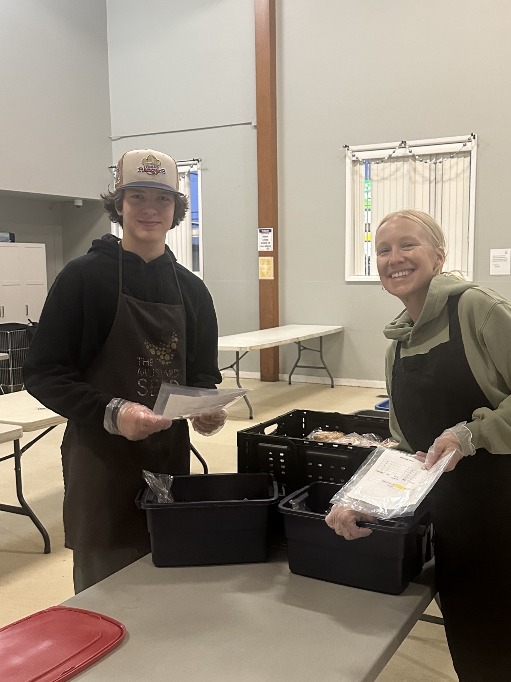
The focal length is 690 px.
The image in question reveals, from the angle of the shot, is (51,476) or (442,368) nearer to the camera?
(442,368)

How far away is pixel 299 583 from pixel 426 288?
72 centimetres

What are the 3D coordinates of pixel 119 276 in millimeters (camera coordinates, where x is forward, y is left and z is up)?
(1879, 360, 172)

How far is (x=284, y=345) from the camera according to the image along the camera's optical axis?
8.57m

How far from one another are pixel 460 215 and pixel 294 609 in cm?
645

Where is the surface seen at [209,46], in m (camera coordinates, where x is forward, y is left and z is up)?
(8.51, 0.55, 3.60)

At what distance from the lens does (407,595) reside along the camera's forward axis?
142 cm

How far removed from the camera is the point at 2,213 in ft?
31.7

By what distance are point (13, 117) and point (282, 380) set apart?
4.39 meters

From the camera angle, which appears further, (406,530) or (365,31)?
(365,31)

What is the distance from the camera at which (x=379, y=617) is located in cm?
133

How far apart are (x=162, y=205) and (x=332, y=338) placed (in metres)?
6.32

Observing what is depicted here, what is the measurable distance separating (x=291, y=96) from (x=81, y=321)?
270 inches

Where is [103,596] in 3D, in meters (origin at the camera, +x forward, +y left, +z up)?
(1.45, 0.31, -0.53)

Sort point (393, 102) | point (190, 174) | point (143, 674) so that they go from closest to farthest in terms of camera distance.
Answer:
point (143, 674) → point (393, 102) → point (190, 174)

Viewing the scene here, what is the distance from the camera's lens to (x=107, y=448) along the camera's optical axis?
189cm

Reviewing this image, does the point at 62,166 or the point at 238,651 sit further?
the point at 62,166

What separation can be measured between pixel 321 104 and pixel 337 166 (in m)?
0.74

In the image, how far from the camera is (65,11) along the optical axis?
8757 mm

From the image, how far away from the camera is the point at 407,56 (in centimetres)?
732

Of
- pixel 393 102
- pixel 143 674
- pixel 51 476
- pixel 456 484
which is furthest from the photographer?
pixel 393 102

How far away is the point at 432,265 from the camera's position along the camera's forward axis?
1.56 meters

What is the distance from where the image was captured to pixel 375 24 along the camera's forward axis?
7.46 metres
